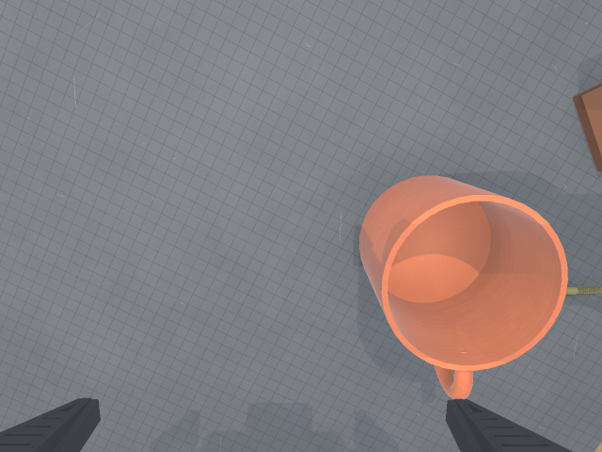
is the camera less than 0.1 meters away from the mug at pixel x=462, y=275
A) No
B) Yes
A) No
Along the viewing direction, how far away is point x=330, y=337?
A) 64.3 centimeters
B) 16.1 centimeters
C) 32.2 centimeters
C) 32.2 centimeters
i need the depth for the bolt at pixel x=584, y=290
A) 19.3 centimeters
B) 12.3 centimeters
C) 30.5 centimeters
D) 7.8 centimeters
C) 30.5 centimeters
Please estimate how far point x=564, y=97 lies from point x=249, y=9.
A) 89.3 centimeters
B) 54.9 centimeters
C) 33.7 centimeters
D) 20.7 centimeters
D) 20.7 centimeters
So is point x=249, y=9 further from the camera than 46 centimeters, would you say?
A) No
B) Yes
A) No
